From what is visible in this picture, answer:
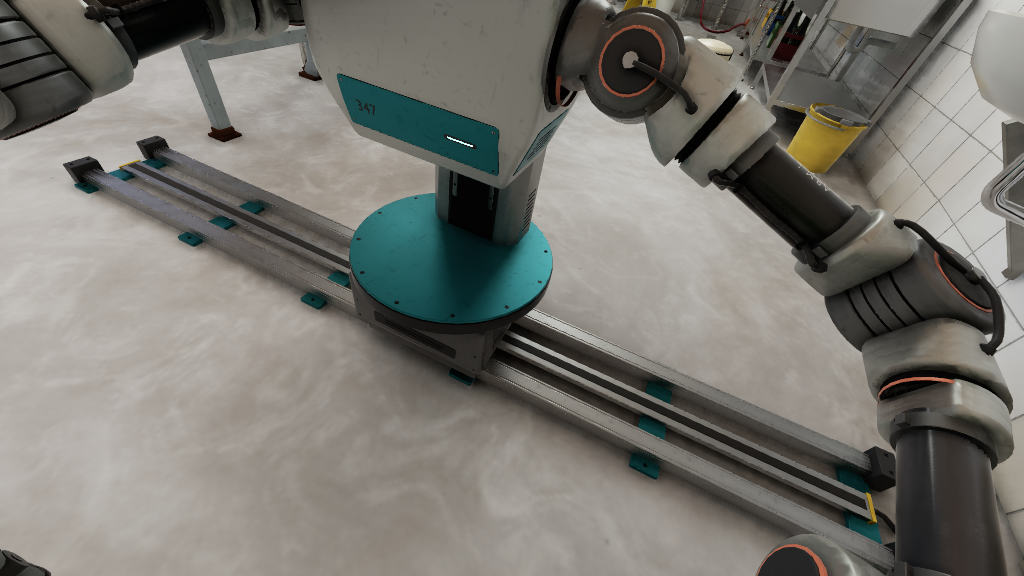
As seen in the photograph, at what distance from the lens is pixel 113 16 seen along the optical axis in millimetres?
374

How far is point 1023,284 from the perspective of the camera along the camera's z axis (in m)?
1.05

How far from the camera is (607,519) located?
0.72 m

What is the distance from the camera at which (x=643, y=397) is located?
896 mm

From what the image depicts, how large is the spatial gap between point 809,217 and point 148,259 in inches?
55.13

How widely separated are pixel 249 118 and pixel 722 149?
191.0cm

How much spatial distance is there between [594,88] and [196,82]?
5.250 feet

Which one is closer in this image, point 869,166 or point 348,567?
point 348,567

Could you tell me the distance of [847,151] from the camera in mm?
2354

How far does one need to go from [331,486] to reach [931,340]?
0.84 metres

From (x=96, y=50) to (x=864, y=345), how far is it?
0.80 metres

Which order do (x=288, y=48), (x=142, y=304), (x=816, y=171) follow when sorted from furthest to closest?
1. (x=288, y=48)
2. (x=816, y=171)
3. (x=142, y=304)

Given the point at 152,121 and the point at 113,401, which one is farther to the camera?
the point at 152,121

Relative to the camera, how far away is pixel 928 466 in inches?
11.04

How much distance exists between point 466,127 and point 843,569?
1.726 feet

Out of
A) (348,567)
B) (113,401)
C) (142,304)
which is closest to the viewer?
(348,567)

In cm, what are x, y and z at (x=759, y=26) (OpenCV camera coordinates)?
(312.2, -329.9, 484.9)

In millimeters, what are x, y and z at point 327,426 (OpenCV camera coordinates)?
(-370, 278, 771)

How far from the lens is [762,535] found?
2.440ft

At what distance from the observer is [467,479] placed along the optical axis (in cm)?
73.9

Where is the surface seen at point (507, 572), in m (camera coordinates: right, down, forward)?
(-0.008, 0.477, 0.644)

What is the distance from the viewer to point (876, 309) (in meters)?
0.38
